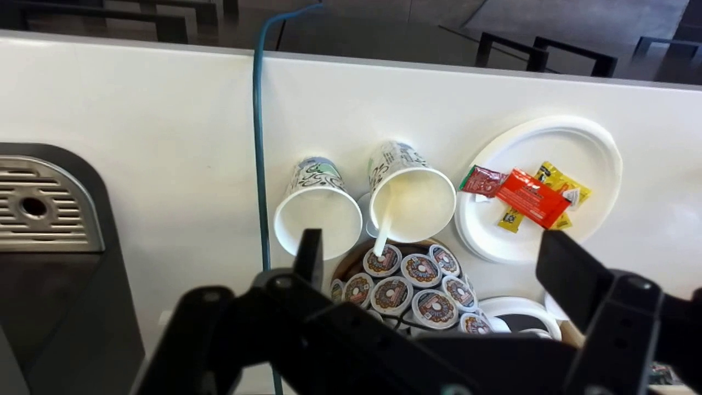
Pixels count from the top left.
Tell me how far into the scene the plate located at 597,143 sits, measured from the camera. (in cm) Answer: 50.3 centimeters
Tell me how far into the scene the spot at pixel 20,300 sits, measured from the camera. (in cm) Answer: 42.2 centimeters
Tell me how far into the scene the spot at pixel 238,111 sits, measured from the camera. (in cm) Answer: 44.7 centimeters
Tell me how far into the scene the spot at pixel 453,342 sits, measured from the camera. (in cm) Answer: 9.4 centimeters
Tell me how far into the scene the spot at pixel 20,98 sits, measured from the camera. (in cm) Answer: 41.5 centimeters
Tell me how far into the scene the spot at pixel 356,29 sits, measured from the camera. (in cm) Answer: 119.9 centimeters
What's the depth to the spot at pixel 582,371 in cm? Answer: 7.4 centimeters
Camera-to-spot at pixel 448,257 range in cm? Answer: 52.9 centimeters
